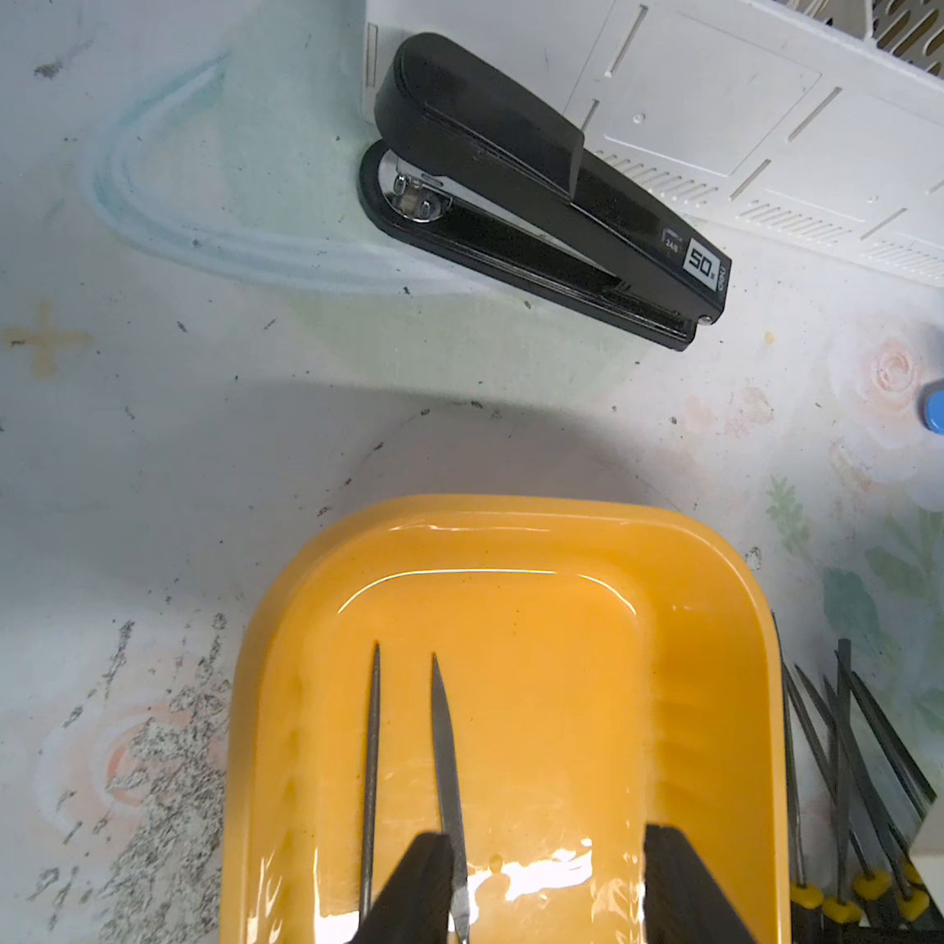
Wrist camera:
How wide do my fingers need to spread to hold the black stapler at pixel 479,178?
approximately 5.8 cm
